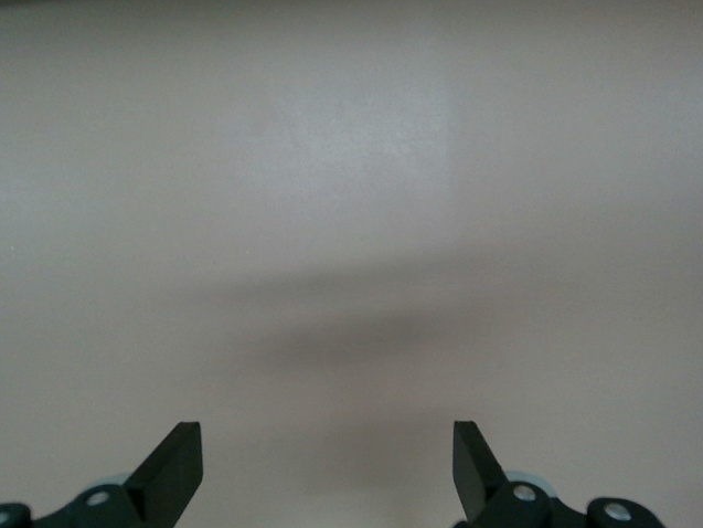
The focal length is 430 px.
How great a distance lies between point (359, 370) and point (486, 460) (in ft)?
1.45

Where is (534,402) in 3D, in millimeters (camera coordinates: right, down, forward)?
(242, 183, 558)

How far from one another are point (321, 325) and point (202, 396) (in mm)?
185

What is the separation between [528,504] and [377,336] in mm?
447

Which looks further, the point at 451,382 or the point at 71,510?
the point at 451,382

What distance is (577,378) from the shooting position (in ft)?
1.81

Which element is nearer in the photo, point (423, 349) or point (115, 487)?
point (115, 487)

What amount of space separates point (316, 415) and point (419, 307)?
0.20 meters

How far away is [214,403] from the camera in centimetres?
56.0

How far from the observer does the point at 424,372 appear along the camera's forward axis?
0.56m

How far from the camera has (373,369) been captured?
554 millimetres

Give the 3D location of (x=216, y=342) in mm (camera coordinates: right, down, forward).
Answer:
(-173, 102, 551)

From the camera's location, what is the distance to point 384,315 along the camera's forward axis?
0.54 metres

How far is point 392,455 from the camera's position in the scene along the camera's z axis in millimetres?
578

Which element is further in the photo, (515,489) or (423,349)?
(423,349)

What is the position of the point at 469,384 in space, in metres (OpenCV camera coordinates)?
(0.155, 0.159, 0.558)

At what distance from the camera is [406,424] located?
0.57m

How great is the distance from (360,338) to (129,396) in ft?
1.04

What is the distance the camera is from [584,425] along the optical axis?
0.56 meters

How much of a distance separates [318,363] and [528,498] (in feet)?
1.52

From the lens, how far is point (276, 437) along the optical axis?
1.885 feet
